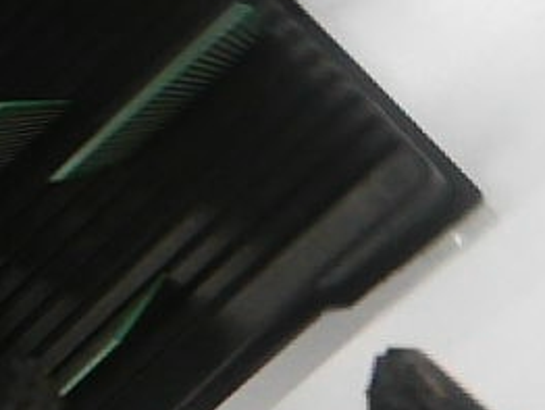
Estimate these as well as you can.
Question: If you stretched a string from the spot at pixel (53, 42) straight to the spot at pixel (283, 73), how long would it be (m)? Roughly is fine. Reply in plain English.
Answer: Around 0.08 m, point to point.

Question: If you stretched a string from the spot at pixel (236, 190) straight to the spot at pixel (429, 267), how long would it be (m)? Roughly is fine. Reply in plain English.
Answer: Around 0.06 m, point to point.

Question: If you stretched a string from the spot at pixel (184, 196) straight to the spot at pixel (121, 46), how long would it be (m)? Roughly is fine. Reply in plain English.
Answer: Around 0.05 m, point to point.

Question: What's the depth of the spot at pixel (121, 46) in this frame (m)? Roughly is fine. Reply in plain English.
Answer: About 0.31 m.

